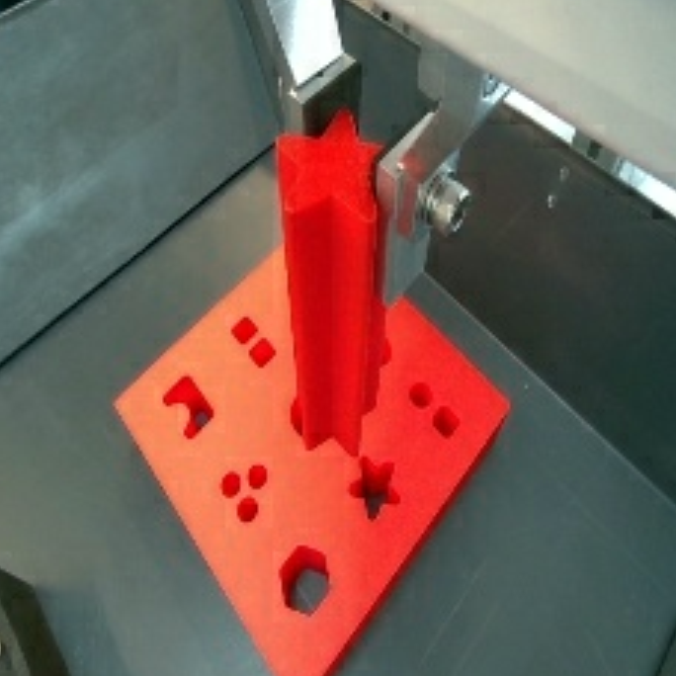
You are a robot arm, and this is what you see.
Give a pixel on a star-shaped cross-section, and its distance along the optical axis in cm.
(327,286), 13.6cm
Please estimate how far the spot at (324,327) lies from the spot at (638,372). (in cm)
31.7cm.
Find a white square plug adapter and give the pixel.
I don't see a white square plug adapter.
